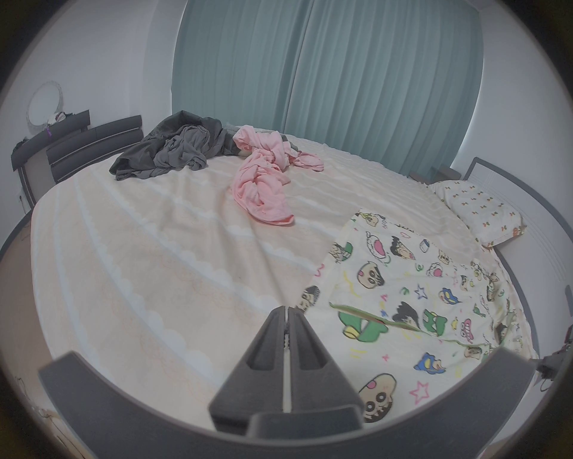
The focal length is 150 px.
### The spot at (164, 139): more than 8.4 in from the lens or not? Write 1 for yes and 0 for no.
1

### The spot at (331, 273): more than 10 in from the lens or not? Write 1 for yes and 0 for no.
0

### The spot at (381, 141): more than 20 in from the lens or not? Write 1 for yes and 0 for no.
1

